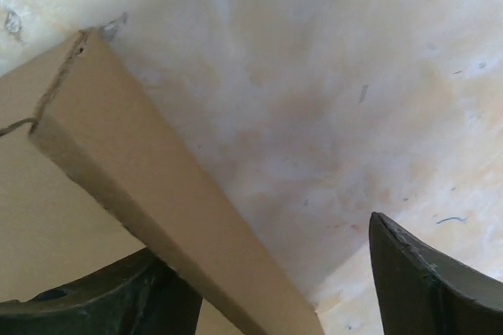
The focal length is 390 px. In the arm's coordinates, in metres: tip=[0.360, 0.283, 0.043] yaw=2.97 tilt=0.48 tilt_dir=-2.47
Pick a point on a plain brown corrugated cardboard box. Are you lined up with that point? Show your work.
Plain brown corrugated cardboard box: at (58, 156)
Going straight down, the gripper lands at: (275, 193)
Offset right in the image ≈ -0.058 m
Offset up in the image ≈ 0.058 m
Image right, in the arm's axes = (cos(yaw), sin(yaw)) = (cos(2.97), sin(2.97)) = (-0.985, 0.171)
Image up, in the arm's axes = (-sin(yaw), cos(yaw)) = (-0.171, -0.985)
Move = offset right × image right + offset up × image up = -0.058 × (-0.985, 0.171) + 0.058 × (-0.171, -0.985) = (0.047, -0.067) m
New position = tip + move = (0.360, 0.283) + (0.047, -0.067) = (0.407, 0.216) m
Distance to move = √(0.047² + (-0.067)²) = 0.082 m
Lined up (within 0.02 m)? 0.082 ≥ 0.02, so no
